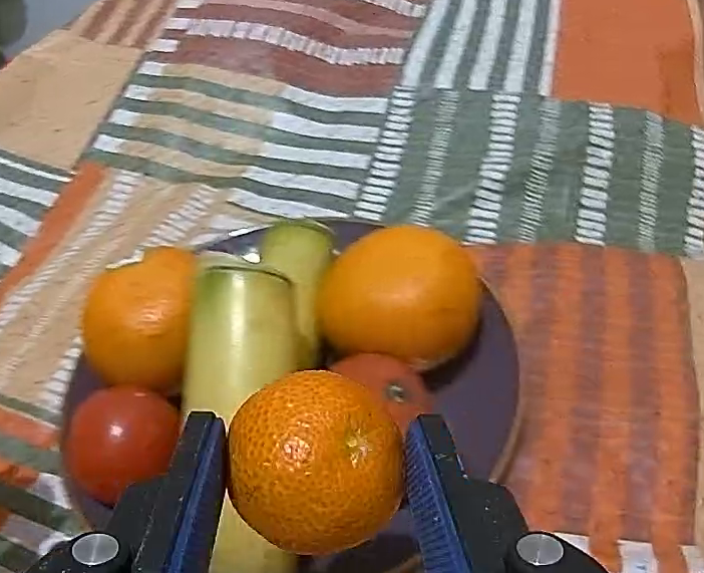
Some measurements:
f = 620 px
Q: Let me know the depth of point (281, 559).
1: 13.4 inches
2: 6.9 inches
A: 2
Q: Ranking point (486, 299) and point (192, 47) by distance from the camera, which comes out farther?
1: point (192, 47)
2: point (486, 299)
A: 1
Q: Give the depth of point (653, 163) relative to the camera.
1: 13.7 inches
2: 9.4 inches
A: 1
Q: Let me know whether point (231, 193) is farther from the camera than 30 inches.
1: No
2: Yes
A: 1
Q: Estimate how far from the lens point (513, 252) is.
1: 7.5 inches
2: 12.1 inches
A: 2
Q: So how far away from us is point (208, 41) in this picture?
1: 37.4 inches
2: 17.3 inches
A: 2
